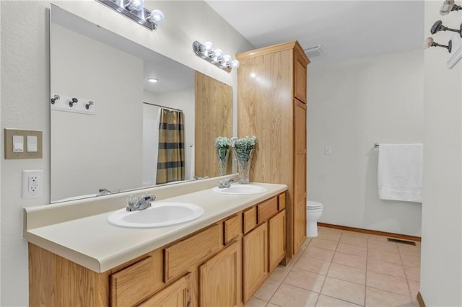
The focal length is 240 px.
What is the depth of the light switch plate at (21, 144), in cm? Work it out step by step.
Opposite edges: (4, 144), (42, 144)
Actual size ≈ 15.9 cm
Apparent size = 42 - 4 = 38 px
Distance = focal length · actual size / apparent size = 240 · 15.9 / 38 = 100.4 cm
